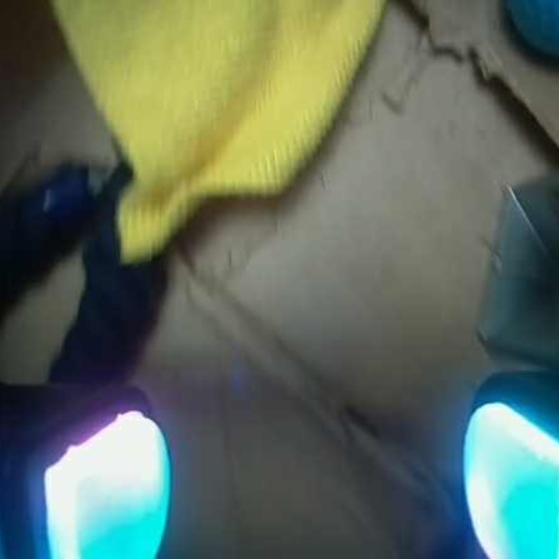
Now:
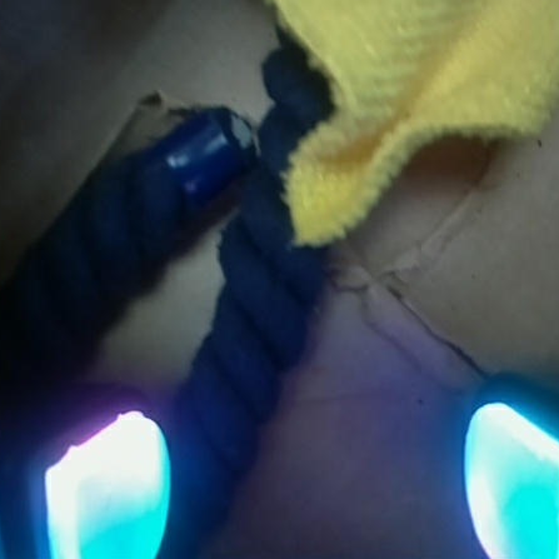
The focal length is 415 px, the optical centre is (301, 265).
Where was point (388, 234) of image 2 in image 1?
[210, 246]
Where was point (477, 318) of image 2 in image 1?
[273, 307]
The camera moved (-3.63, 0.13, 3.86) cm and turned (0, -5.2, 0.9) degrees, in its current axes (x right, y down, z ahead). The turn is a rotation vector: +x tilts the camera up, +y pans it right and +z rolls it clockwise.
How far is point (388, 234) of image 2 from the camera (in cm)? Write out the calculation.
In image 1: (210, 246)
Lens distortion: small
With the camera's turn undone = (210, 246) rotated by (0, 5.2, -0.9) degrees = (249, 247)
Shift in x = 249 - 388 = -139 px
Pixels from centre = 249 - 301 = -52 px
Depth = (focal length · move right - pixels from centre · move ahead) / shift = (415 · (-3.63) - (-52) · 3.86) / (-139) = (-1506.45 - (-200.72)) / (-139) = -1305.73 / (-139) = 9.4 cm
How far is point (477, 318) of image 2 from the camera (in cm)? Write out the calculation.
In image 1: (273, 307)
Lens distortion: small
With the camera's turn undone = (273, 307) rotated by (0, 5.2, -0.9) degrees = (311, 307)
Shift in x = 311 - 477 = -166 px
Pixels from centre = 311 - 301 = 10 px
Depth = (focal length · move right - pixels from centre · move ahead) / shift = (415 · (-3.63) - 10 · 3.86) / (-166) = (-1506.45 - 38.6) / (-166) = -1545.05 / (-166) = 9.3 cm
